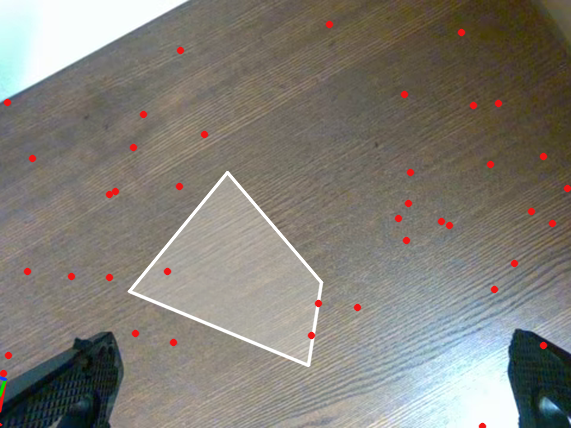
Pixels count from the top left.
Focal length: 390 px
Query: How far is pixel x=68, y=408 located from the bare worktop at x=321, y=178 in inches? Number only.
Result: 12.0
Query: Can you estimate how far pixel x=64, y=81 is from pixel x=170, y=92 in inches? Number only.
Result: 4.4
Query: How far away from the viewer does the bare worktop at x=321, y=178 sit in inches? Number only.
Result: 14.3
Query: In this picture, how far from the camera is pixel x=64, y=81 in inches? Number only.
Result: 15.8
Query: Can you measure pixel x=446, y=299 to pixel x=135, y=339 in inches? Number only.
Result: 11.3
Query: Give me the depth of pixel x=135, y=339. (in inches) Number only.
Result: 14.2
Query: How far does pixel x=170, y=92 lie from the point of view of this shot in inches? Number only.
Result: 15.3
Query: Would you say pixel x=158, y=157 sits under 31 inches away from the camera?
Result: yes
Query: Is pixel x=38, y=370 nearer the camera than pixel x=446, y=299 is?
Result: yes
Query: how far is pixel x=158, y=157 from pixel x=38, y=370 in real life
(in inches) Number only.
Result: 12.8
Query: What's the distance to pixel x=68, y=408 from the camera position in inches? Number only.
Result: 3.1
